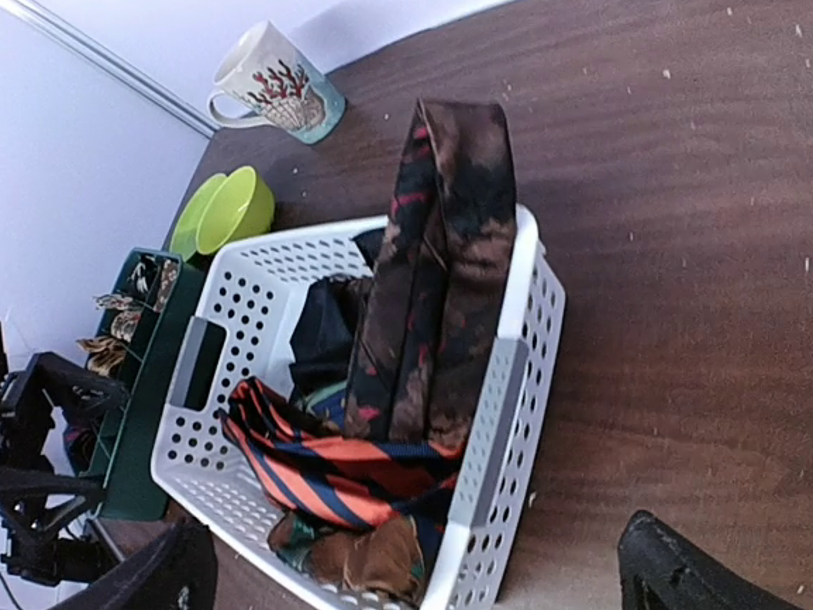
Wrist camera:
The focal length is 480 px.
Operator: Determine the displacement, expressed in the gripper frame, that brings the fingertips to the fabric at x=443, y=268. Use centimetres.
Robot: Right 1.4 centimeters, up 1.2 centimeters and forward 13.9 centimeters.
